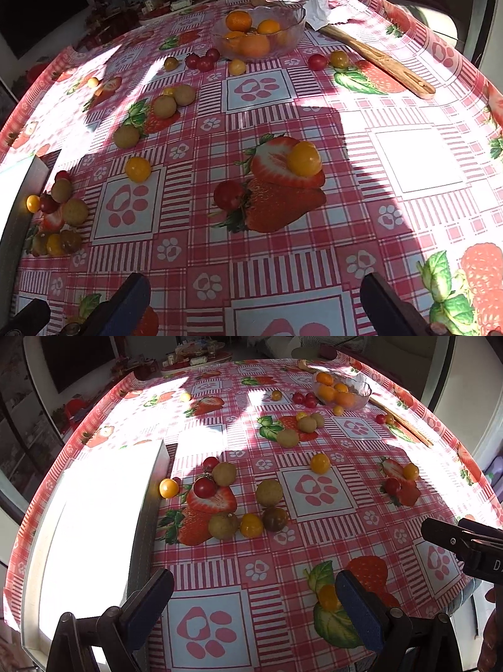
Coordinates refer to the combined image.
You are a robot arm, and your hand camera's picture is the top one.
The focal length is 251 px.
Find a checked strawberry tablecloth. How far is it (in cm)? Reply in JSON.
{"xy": [285, 259], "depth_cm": 15.0}
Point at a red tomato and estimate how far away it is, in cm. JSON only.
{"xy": [229, 195], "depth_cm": 16.3}
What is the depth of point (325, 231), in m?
0.154
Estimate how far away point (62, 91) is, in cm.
42.0
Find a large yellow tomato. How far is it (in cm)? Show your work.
Location: (304, 158)
Endpoints: (295, 145), (311, 176)
Size in pixels = √((311 − 295)² + (176 − 145)²) = 35 px
Actual size ≈ 2.4 cm
Depth = focal length × actual size / size in pixels = 251 × 2.4 / 35 = 17.2 cm
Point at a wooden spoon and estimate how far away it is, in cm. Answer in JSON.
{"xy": [378, 58], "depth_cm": 23.2}
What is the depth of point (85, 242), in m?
0.185
